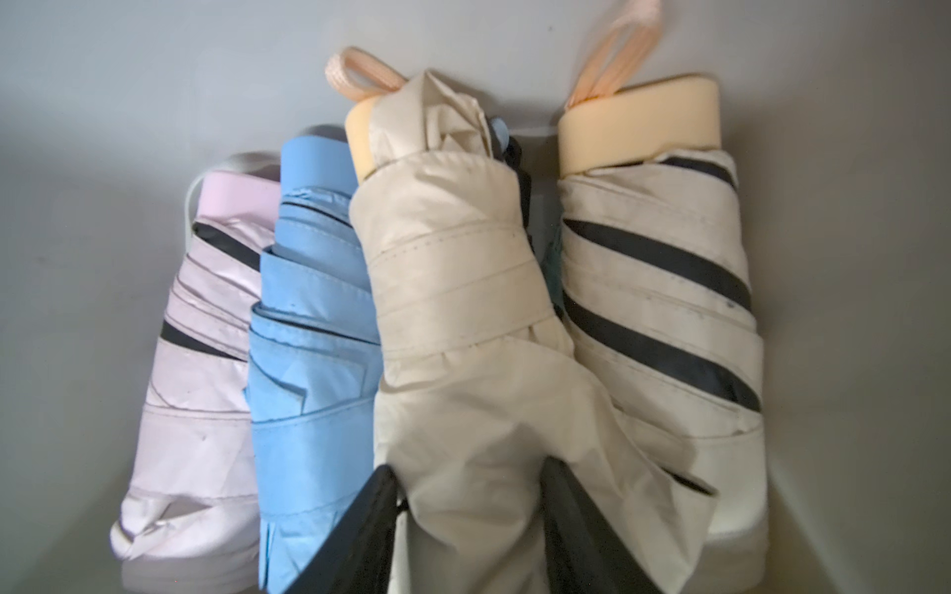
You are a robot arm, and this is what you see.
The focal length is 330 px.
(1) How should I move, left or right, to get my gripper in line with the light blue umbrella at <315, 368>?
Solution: The answer is left.
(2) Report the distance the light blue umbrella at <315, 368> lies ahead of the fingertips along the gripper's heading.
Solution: Looks like 2.7 centimetres.
